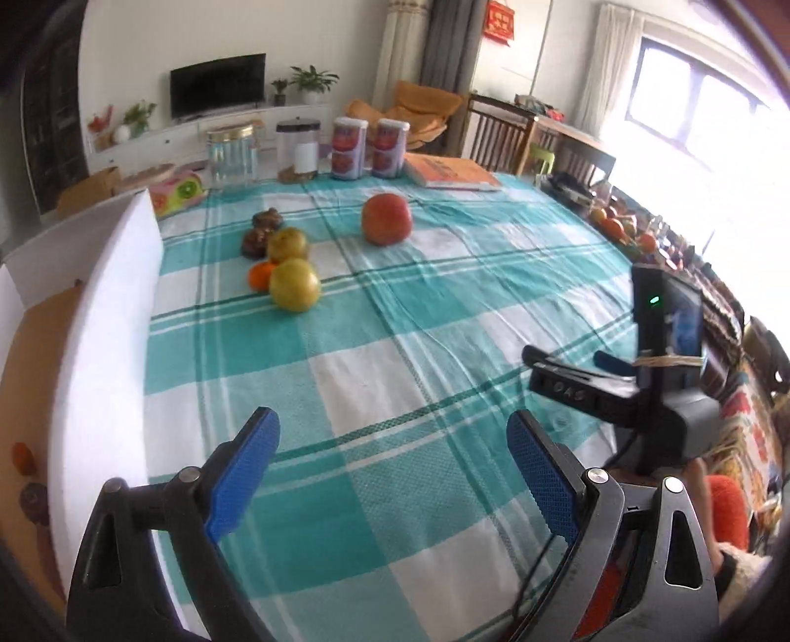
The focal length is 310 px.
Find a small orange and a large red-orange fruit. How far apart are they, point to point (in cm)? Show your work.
Small orange: pixel (259, 275), depth ≈ 29.1 cm
Large red-orange fruit: pixel (385, 213), depth ≈ 35.3 cm
Gap across the image ≈ 15.4 cm
Depth gap = 35.3 − 29.1 = 6.2 cm
Total distance = √(gap across the image² + depth gap²) = √(15.4² + 6.2²) = 16.6 cm
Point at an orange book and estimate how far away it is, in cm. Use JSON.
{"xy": [443, 172], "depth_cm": 58.3}
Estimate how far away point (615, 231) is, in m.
0.67
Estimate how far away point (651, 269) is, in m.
0.14
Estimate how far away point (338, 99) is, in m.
2.23
